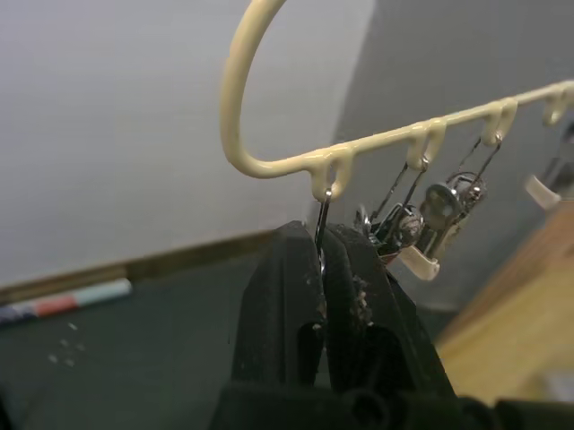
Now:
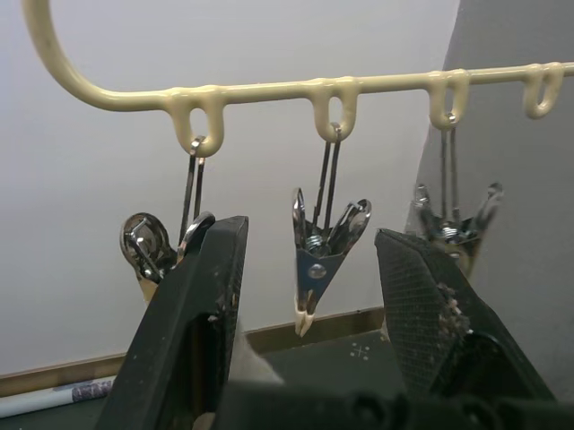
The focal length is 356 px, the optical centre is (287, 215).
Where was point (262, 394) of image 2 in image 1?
on the gripper
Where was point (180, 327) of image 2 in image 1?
on the gripper
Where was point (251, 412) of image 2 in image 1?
on the gripper
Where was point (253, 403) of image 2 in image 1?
on the gripper
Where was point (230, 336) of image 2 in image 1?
on the gripper
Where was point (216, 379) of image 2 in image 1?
on the gripper
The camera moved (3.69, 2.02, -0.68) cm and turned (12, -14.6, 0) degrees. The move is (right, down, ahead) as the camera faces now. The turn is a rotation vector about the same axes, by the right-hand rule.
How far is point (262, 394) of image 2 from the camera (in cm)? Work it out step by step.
Same point in image 1: it moves with the camera, so can't triangulate
Depth by eye ≈ 4.5 cm
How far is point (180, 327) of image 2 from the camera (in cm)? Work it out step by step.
Same point in image 1: it moves with the camera, so can't triangulate
Depth by eye ≈ 6.1 cm
